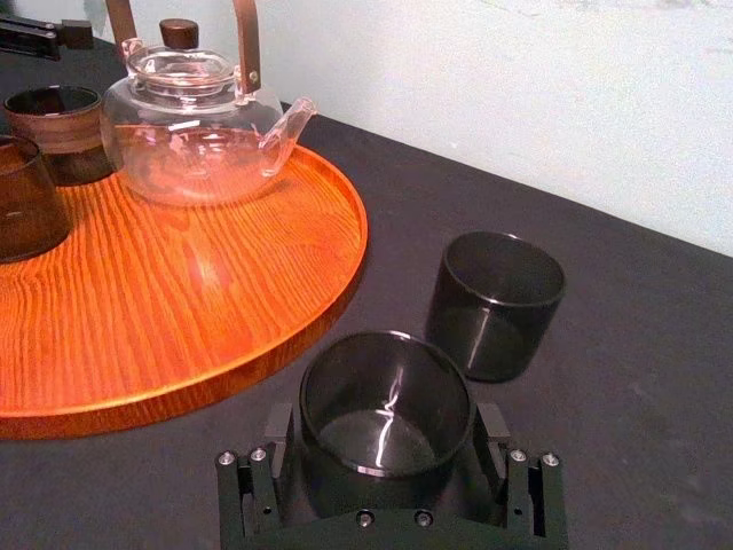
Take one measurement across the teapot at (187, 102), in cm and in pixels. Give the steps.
True size ≈ 15.8 cm
Edge pixels: (103, 102), (312, 102)
Size in pixels = 312 - 103 = 209 px
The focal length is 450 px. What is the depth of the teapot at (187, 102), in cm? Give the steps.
Distance = focal length * true size / size in pixels = 450 * 15.8 / 209 = 34.0 cm
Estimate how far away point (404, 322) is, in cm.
28.6
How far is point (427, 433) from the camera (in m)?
0.196
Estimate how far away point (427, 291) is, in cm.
31.1
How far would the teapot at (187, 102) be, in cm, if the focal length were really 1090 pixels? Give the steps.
Distance = focal length * true size / size in pixels = 1090 * 15.8 / 209 = 82.4 cm
